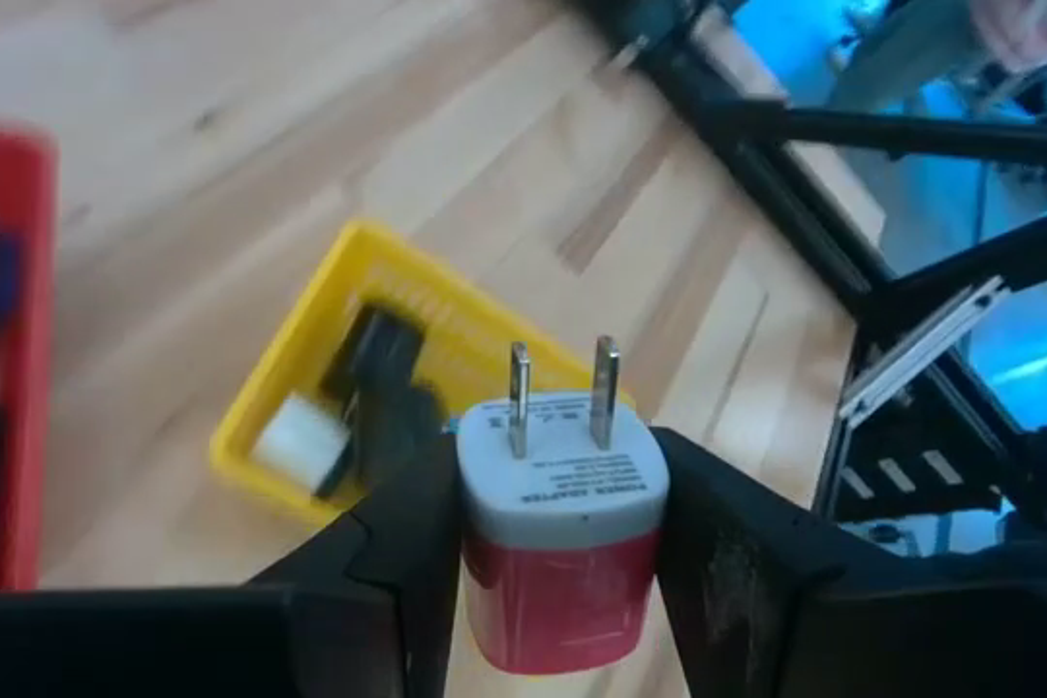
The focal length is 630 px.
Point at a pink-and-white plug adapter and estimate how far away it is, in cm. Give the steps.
Pixel: (559, 452)
Endpoints: (468, 512), (664, 500)
Size in the image = √((664 − 468)² + (512 − 500)²) = 196 px
Physical size ≈ 2.8 cm
Distance = focal length × physical size ÷ size in the image = 630 × 2.8 ÷ 196 = 9.0 cm
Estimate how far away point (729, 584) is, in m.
0.071
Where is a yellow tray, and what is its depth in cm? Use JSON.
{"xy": [373, 270], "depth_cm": 26.7}
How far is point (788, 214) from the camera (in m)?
0.531
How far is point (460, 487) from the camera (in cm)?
8.8
